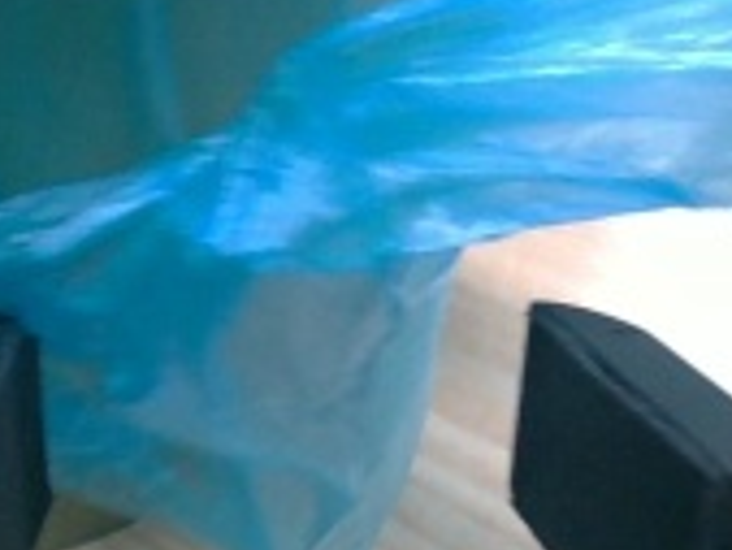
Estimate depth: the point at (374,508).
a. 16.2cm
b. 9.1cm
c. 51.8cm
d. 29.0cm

a

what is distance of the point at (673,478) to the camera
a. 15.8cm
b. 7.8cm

b

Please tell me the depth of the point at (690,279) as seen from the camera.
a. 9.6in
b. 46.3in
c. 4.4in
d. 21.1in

a

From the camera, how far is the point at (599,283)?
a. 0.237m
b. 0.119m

a

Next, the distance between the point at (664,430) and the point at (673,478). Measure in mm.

4mm

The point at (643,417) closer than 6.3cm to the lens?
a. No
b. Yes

a

